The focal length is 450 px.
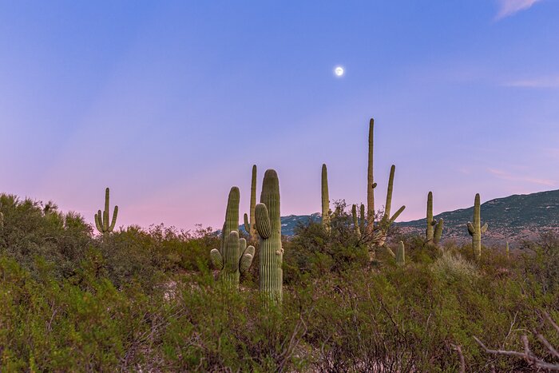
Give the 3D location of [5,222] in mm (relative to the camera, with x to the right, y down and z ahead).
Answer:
(-9380, 1229, 15266)

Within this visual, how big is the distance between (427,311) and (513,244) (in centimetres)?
4641

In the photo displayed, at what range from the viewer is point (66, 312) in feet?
17.4

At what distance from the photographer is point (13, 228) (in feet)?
48.6

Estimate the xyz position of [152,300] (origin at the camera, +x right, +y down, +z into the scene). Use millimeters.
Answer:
(-1571, 1409, 5508)

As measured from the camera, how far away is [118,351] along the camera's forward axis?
3717mm

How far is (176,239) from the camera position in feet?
73.6

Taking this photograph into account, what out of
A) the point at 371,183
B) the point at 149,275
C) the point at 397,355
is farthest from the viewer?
the point at 371,183

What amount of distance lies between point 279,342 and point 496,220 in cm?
6974

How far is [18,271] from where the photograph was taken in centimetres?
537

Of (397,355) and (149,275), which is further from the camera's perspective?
(149,275)

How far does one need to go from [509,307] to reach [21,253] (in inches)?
524

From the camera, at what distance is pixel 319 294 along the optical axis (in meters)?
5.45

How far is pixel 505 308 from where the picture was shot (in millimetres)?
6594

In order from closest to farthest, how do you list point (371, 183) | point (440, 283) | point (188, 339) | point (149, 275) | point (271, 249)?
point (188, 339) → point (440, 283) → point (271, 249) → point (149, 275) → point (371, 183)

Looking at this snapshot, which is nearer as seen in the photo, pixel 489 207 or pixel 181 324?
pixel 181 324

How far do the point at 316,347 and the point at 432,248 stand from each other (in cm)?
2008

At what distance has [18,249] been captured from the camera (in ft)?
43.9

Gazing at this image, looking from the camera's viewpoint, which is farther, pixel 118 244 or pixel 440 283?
pixel 118 244

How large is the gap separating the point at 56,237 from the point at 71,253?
3.83 feet

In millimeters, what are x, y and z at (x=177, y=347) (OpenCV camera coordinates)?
(-912, 1445, 3998)

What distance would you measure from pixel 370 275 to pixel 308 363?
3.37 metres

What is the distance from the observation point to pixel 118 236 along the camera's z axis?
1742 centimetres
